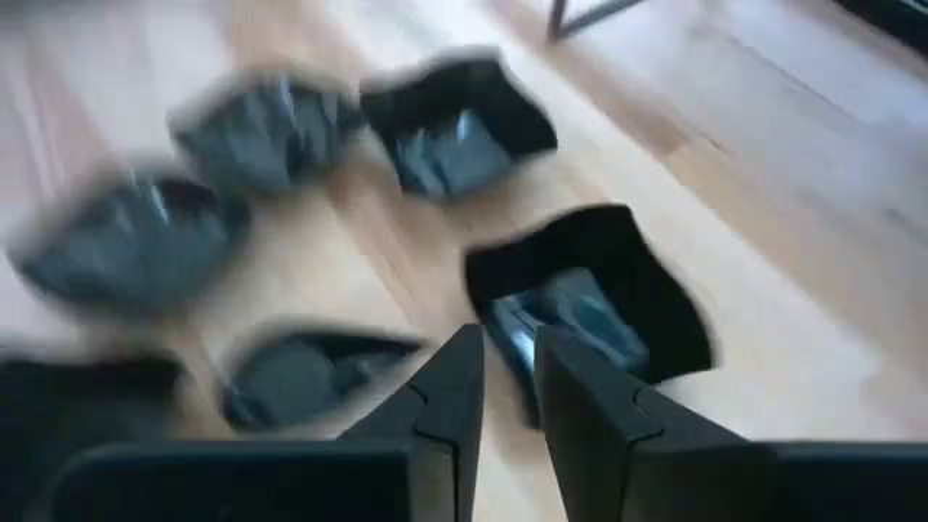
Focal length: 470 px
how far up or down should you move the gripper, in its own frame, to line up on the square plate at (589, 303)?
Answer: 3.6 cm down
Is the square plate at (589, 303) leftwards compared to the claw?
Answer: no
